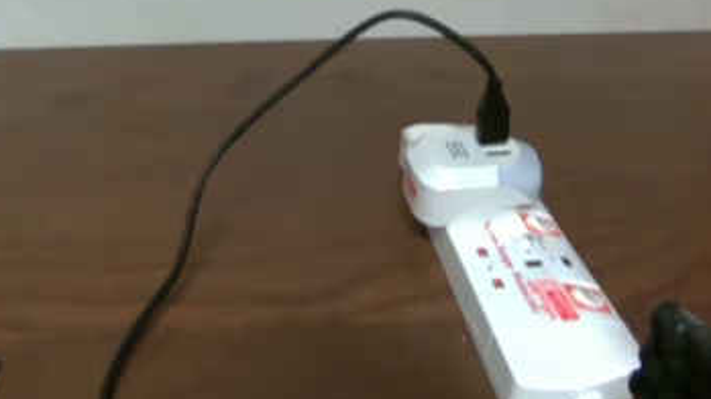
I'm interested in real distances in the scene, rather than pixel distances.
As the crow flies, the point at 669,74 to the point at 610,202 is 220mm.
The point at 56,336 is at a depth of 310mm.
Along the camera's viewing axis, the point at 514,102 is 526mm out.
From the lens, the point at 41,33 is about 565mm away.
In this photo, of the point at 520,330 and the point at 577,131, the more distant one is the point at 577,131.
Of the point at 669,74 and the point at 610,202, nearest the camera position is the point at 610,202.
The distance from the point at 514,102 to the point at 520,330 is 268mm.
